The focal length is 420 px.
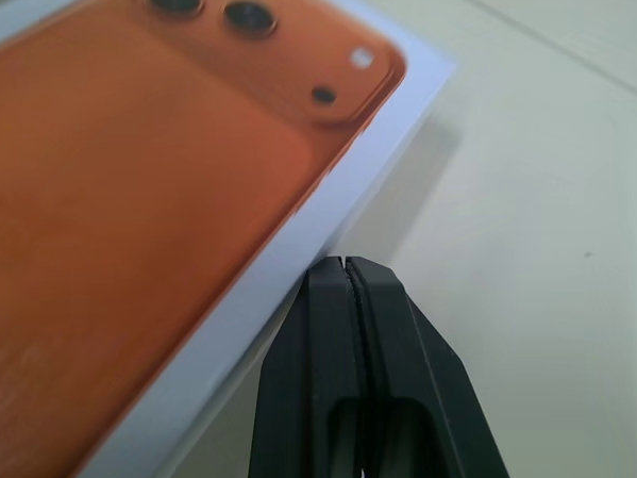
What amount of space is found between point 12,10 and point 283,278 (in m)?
0.091

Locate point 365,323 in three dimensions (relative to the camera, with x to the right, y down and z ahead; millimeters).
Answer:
(8, 14, 68)

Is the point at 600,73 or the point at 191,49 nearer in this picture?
the point at 191,49

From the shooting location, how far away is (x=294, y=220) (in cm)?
8.7

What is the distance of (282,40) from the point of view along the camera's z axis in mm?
110

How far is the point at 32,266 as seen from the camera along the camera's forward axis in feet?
0.239

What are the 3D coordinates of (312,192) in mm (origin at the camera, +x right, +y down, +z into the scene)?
(-1, -10, 92)

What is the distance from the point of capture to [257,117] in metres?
0.098

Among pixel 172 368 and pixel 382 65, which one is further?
pixel 382 65

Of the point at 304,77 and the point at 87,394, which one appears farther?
the point at 304,77

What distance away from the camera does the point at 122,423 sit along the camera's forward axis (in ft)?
0.215

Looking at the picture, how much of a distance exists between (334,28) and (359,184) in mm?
51

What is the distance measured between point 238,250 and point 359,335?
1.18 inches

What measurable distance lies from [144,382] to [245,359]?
0.018 metres

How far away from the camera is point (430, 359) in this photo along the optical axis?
2.49 inches

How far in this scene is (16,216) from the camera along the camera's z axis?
0.247 feet

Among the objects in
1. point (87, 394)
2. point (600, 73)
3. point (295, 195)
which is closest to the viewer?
point (87, 394)

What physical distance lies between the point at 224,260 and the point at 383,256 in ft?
0.212

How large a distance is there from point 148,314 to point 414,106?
0.081 m

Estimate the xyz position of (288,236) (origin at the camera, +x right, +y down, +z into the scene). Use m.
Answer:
(-0.006, 0.000, 0.085)

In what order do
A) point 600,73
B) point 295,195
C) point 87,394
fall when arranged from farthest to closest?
point 600,73
point 295,195
point 87,394

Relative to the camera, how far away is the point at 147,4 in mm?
107

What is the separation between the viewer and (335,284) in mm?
76
